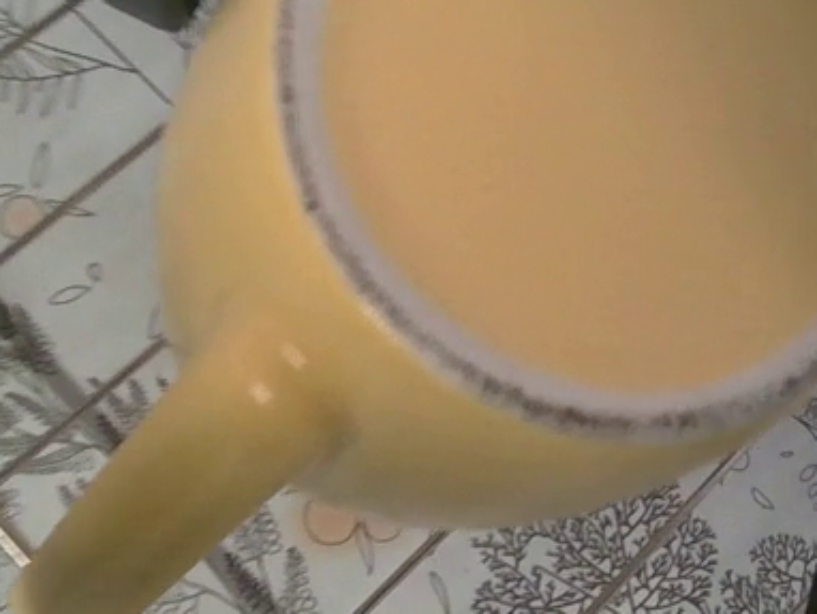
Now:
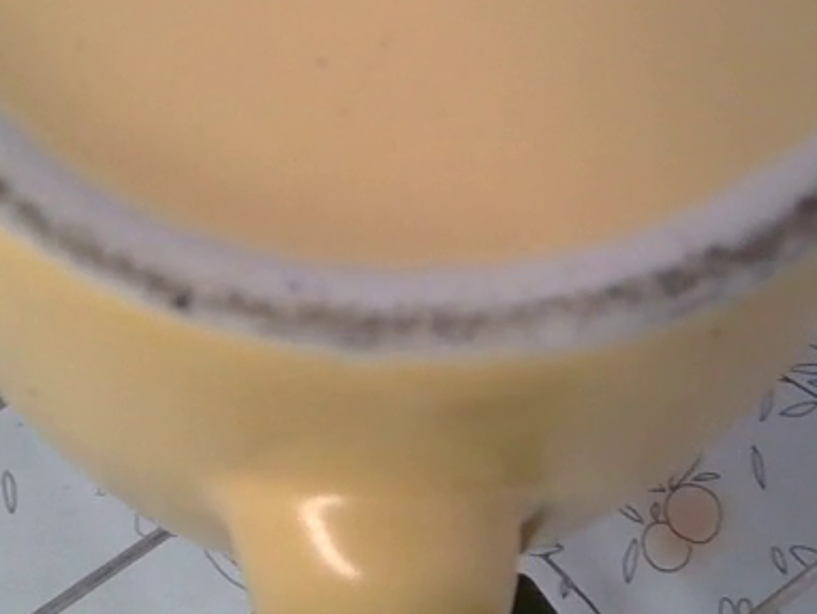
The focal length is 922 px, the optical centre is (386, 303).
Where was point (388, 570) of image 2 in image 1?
moved
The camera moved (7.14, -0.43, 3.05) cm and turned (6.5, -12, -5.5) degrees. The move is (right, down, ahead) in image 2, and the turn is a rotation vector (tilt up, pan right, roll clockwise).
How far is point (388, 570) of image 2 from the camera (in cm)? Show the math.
Same point in image 1: it moved, so can't triangulate
Estimated depth ≈ 6.2 cm
